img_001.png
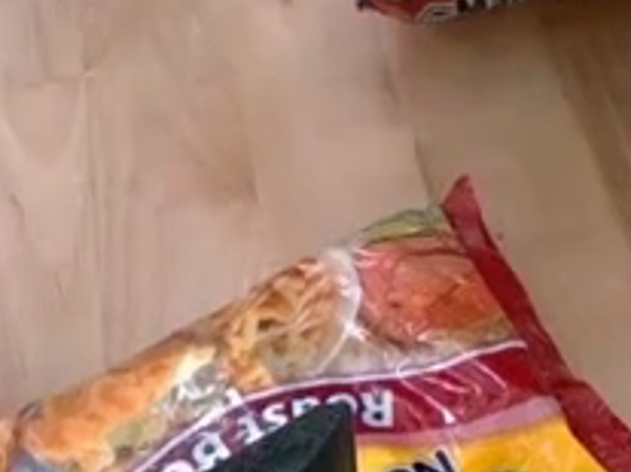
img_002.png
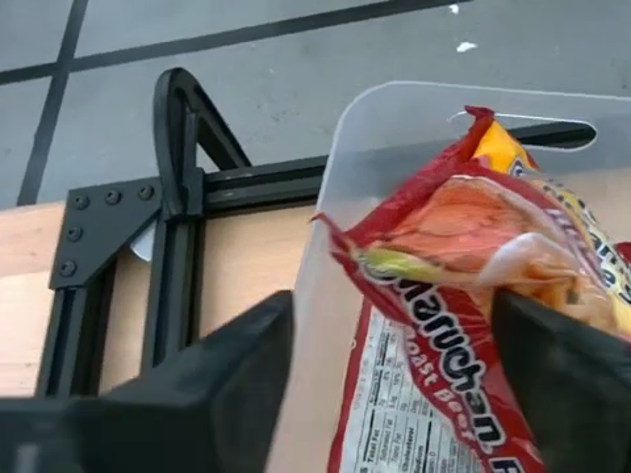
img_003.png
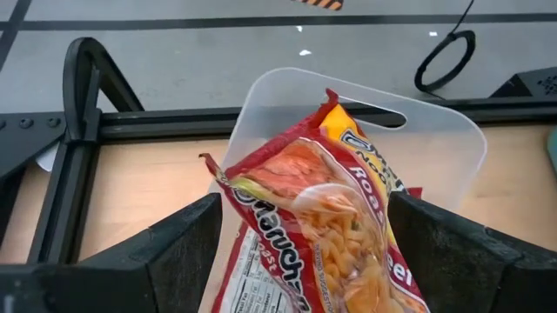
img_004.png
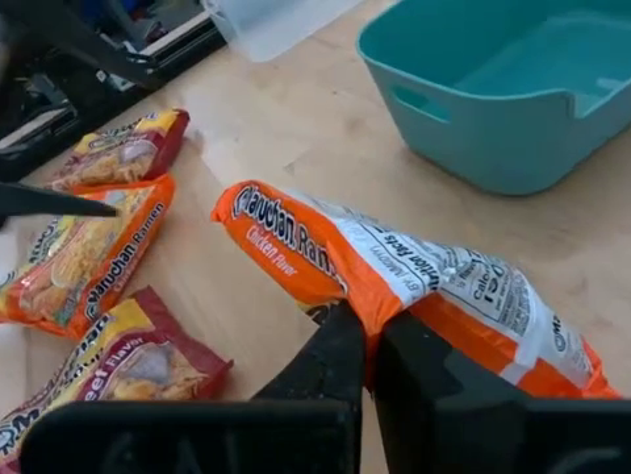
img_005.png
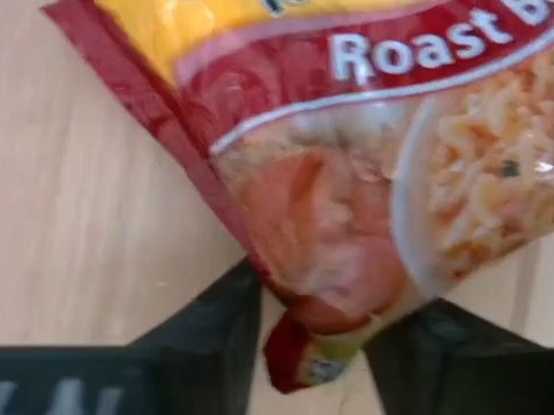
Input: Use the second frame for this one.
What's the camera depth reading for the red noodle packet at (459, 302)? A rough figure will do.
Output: The camera is 108mm from the red noodle packet at (459, 302).
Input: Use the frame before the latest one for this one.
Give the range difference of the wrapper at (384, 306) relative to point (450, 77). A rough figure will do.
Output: Close to -223mm.
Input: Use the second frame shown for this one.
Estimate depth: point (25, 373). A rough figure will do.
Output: Approximately 241mm.
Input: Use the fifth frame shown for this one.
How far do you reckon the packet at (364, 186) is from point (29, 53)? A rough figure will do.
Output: roughly 102mm
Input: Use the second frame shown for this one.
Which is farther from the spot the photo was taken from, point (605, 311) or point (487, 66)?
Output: Point (487, 66) sits farther back.
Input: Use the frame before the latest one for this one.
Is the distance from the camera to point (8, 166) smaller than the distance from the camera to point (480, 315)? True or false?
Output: False
